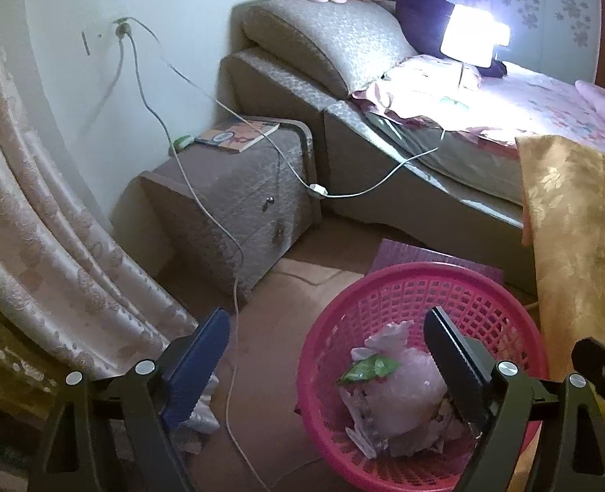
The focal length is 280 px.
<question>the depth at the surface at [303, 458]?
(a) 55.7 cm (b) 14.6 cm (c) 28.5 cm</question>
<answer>a</answer>
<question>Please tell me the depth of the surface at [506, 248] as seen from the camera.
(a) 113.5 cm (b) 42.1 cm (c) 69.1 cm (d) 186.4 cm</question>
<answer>c</answer>
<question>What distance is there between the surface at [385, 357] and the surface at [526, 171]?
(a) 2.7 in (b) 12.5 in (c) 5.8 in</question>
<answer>b</answer>
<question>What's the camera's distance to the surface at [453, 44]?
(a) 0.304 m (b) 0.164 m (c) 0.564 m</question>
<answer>c</answer>
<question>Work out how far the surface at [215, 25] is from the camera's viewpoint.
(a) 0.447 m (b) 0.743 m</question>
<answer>b</answer>
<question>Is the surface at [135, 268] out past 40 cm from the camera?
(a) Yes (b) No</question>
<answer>a</answer>
